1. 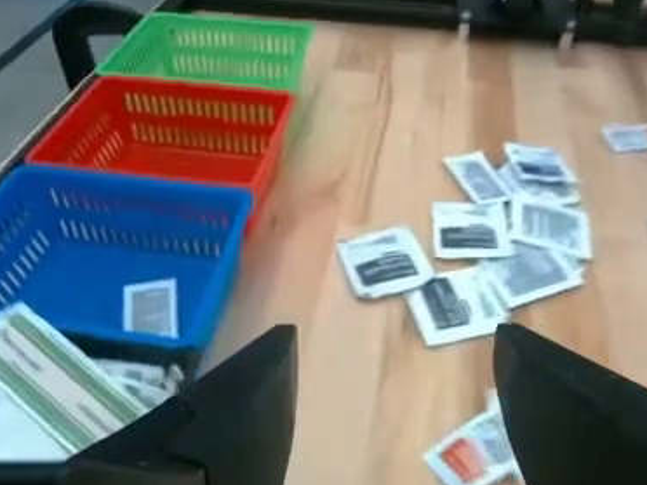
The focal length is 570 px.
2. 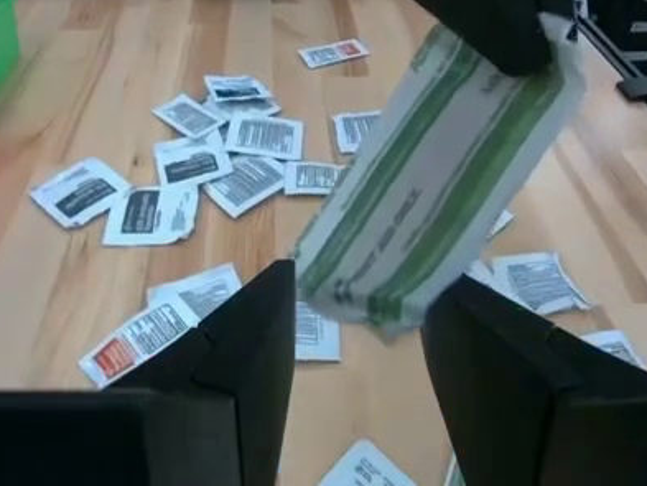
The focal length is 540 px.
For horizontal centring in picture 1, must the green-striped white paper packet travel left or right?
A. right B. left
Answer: A
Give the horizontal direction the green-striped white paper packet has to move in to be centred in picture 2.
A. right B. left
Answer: B
